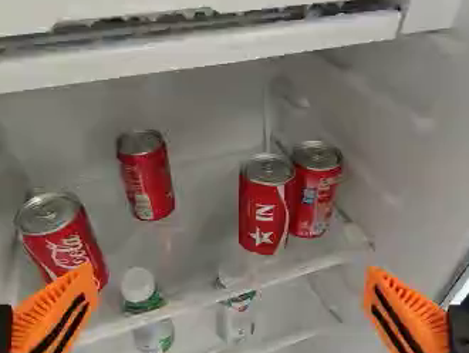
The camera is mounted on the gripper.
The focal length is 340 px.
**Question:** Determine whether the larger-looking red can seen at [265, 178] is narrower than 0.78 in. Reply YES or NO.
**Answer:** NO

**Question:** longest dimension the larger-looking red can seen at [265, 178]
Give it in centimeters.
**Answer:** About 10.9 cm, I think.

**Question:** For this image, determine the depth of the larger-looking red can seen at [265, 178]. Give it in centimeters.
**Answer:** Roughly 32.7 cm from the viewpoint.

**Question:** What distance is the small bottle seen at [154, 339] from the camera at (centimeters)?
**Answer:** Its depth is about 45.4 cm.

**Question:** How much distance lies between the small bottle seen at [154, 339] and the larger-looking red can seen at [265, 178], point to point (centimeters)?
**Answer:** Just about 27.8 cm.

